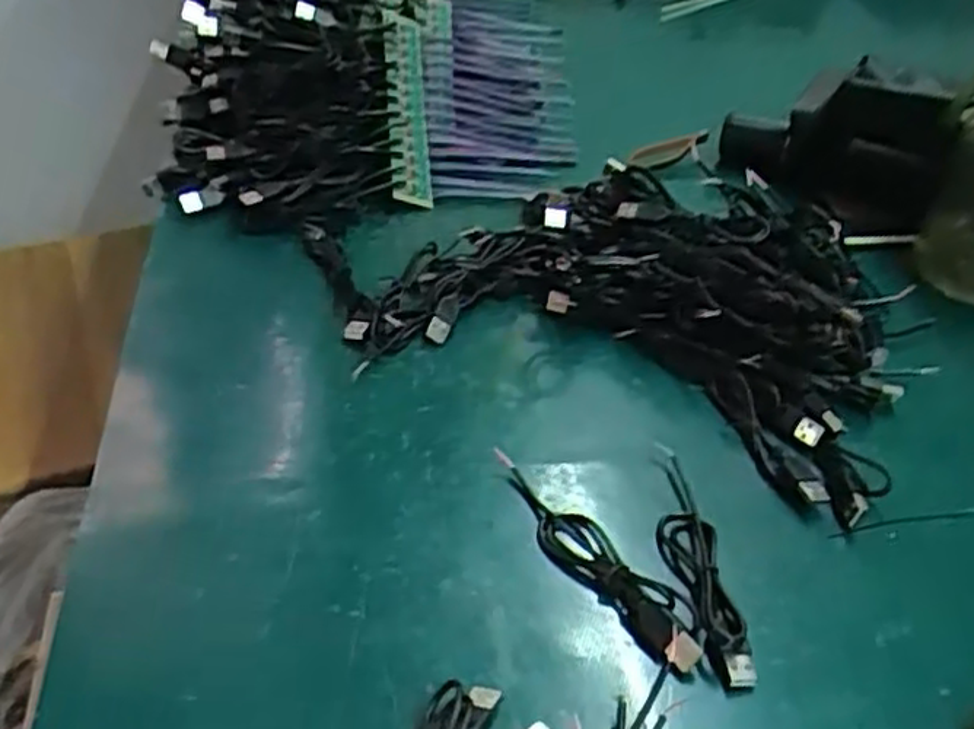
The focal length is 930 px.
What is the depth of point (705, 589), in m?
0.422
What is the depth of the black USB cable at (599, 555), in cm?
42.2
